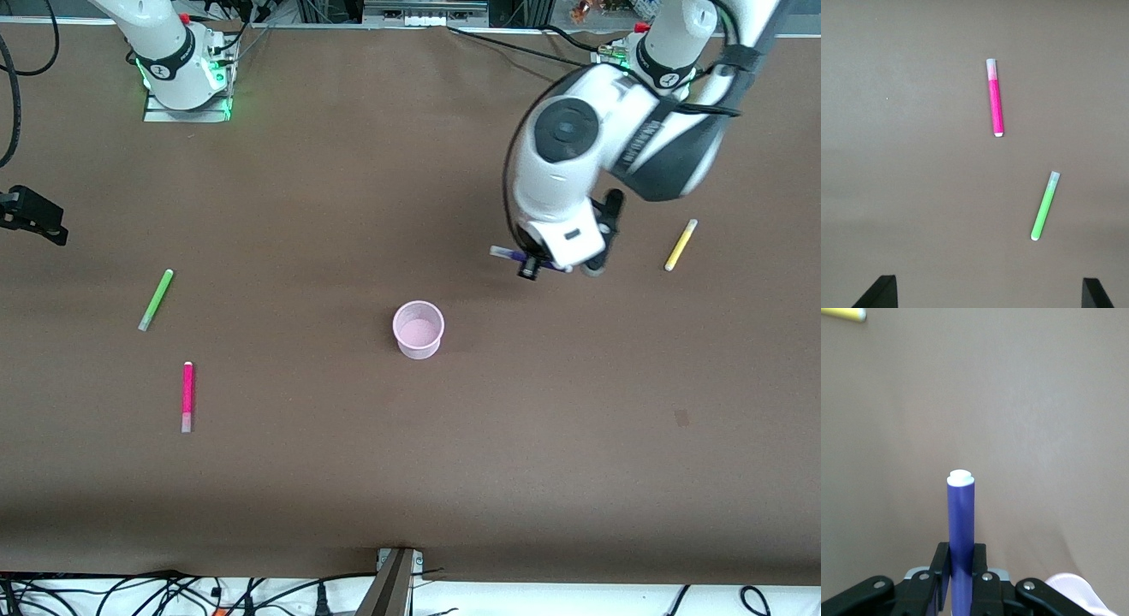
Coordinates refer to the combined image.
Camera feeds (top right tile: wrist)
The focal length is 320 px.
Along the gripper's pointing direction, how far is the fingertip plane from the pink pen seen at (x=995, y=97) (mm)? Use a full sentence.
=> In the pointing direction, the distance still to close between the jaws and the pink pen seen at (x=995, y=97) is 400 millimetres.
How far forward is the green pen seen at (x=1044, y=205), measured from the fingertips along where the gripper points (mm)? Use a full sentence.
=> Ignoring sideways offset, the green pen seen at (x=1044, y=205) is ahead of the fingertips along the gripper's pointing direction by 405 millimetres.
How far vertically does the pink pen seen at (x=995, y=97) sit from the gripper's forward line, in the gripper's own frame (mm)? Use a full sentence.
=> To line the gripper up with the pink pen seen at (x=995, y=97) in its own frame, it must move 141 millimetres up.
To grab the green pen seen at (x=1044, y=205), do I steer left or right? Use a full sentence.
=> The side of the gripper that the green pen seen at (x=1044, y=205) is on is the right.
